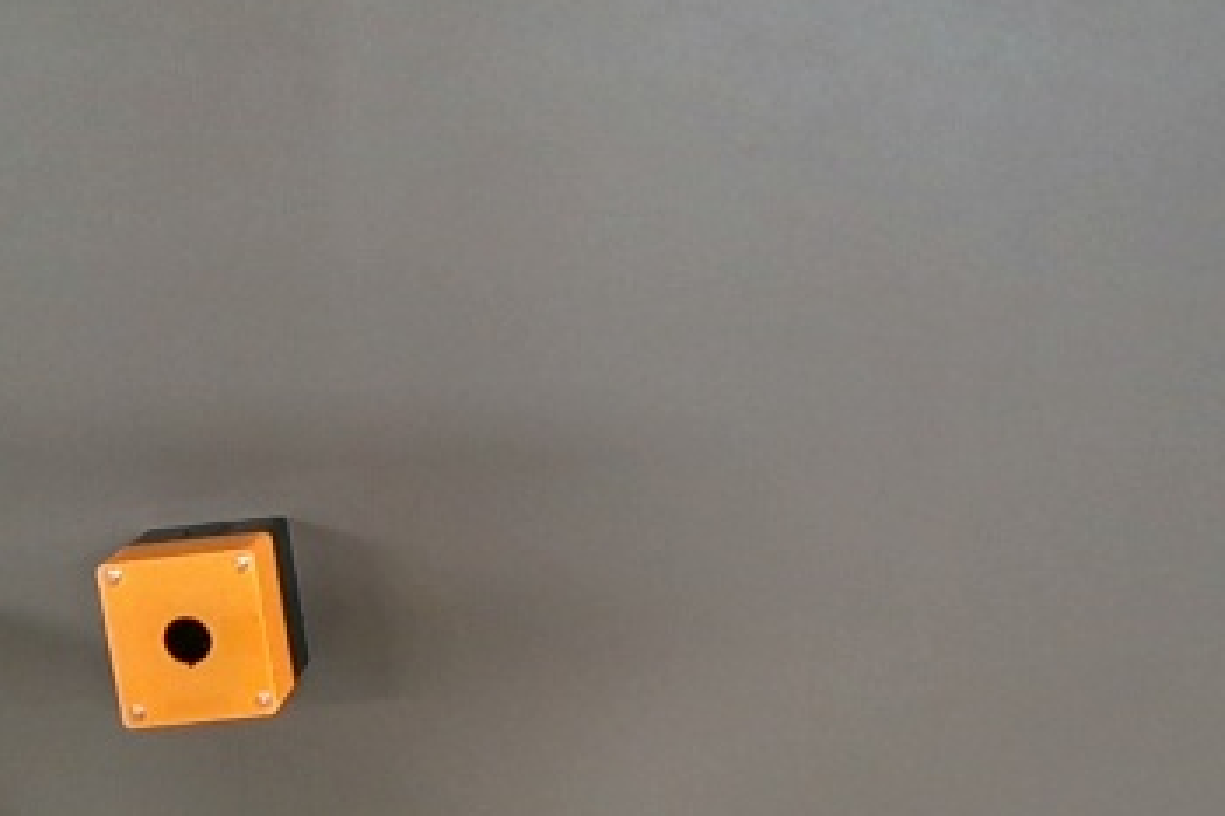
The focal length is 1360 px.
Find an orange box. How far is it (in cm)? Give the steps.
Position in the image: (201, 600)
Endpoints: (110, 639), (300, 610)
Size in the image = √((300 − 110)² + (639 − 610)²) = 192 px
True size ≈ 8.5 cm
Depth = focal length × true size ÷ size in the image = 1360 × 8.5 ÷ 192 = 60.2 cm
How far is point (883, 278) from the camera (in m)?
0.64
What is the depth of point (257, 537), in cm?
62.6
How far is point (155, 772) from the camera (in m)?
0.68
